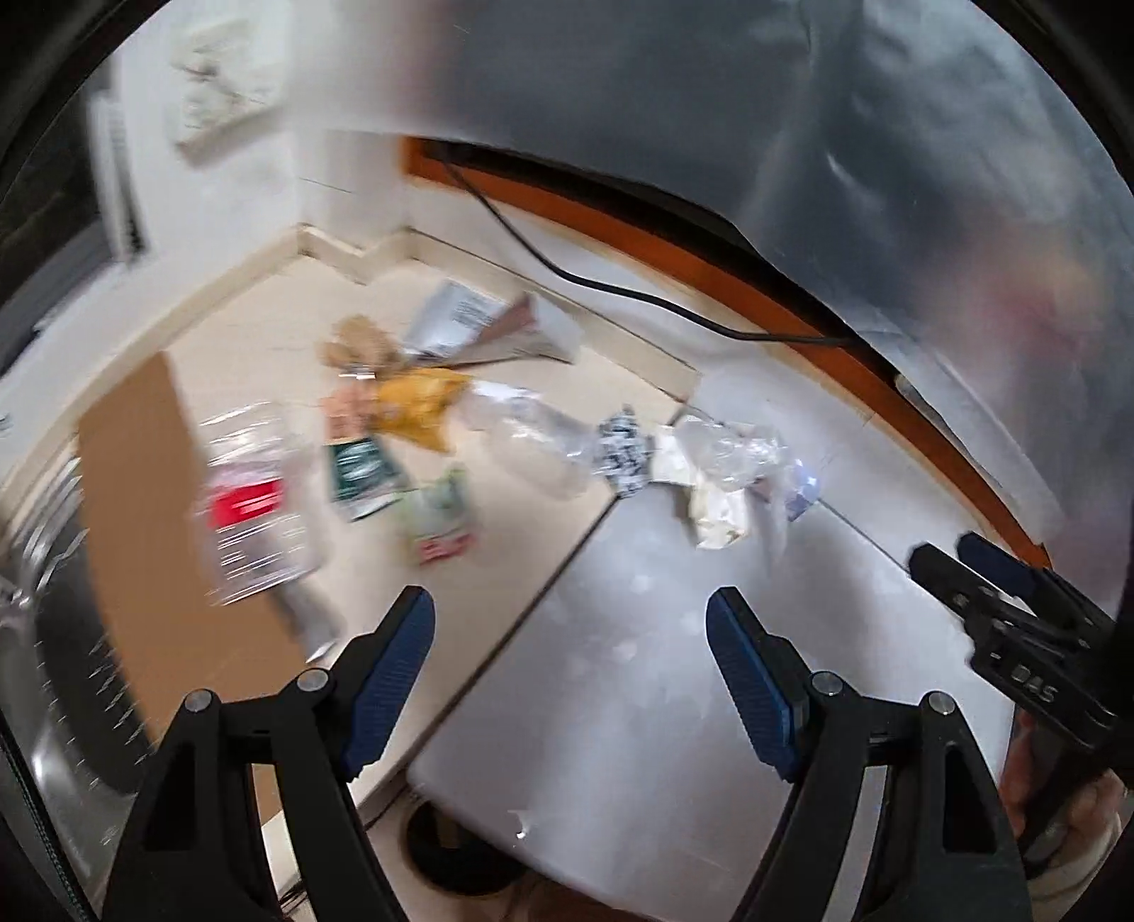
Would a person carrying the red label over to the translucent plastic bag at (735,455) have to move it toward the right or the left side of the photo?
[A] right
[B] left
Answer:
A
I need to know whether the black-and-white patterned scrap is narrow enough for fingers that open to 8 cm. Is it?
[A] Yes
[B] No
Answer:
A
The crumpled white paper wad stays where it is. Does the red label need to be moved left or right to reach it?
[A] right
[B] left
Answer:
A
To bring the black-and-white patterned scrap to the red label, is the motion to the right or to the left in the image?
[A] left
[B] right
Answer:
A
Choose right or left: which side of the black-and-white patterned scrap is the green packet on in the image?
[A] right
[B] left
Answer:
B
